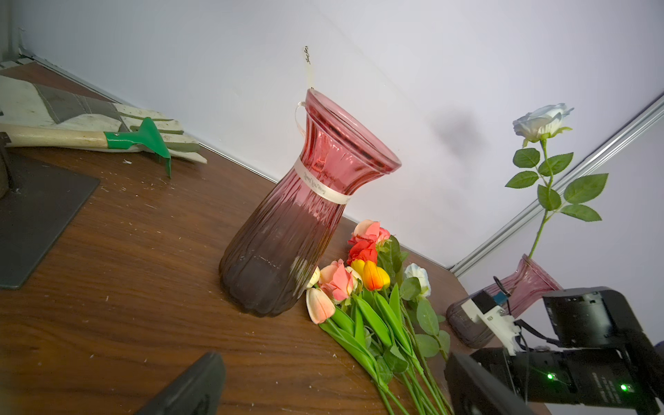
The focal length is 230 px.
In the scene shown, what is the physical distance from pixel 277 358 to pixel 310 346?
0.158 ft

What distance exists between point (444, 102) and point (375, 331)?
0.481 metres

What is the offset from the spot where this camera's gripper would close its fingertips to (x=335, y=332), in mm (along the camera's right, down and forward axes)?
(4, 83, 218)

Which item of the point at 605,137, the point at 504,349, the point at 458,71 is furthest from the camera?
the point at 605,137

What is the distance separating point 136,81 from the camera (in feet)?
1.339

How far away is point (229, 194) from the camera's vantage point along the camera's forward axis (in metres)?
0.395

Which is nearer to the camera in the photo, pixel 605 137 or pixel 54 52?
pixel 54 52

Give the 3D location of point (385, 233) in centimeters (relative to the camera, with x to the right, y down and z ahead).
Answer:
(11.4, 1.7, 50.5)

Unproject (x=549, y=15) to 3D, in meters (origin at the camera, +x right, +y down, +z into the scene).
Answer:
(0.427, -0.390, 0.462)

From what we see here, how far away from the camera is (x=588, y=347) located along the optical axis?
253mm

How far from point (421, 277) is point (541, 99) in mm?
506

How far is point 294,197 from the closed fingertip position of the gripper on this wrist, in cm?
14.3

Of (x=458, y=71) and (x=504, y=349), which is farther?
(x=458, y=71)

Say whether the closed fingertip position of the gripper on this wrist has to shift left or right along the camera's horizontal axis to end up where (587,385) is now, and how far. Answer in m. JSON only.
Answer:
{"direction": "right", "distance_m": 0.281}

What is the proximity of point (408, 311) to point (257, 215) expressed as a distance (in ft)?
1.236

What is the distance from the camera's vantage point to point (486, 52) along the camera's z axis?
18.81 inches

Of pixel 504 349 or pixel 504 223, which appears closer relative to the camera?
pixel 504 349

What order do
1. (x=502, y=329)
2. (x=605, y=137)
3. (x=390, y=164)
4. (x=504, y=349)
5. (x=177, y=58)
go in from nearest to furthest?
(x=390, y=164) < (x=504, y=349) < (x=502, y=329) < (x=177, y=58) < (x=605, y=137)

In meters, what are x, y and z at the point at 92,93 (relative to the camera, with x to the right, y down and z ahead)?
(-0.396, -0.205, 0.384)

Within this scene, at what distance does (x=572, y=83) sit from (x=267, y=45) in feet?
2.312

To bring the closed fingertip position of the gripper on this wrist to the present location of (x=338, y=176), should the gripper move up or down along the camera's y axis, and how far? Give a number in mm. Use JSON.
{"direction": "up", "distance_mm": 89}

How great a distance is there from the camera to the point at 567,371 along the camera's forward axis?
0.271 metres

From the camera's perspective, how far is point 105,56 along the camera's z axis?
383 mm

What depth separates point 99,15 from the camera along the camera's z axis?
35.5 centimetres

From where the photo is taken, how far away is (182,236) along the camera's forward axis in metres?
0.286

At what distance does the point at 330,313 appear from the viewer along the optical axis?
31.3 centimetres

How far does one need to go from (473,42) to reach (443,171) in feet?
0.872
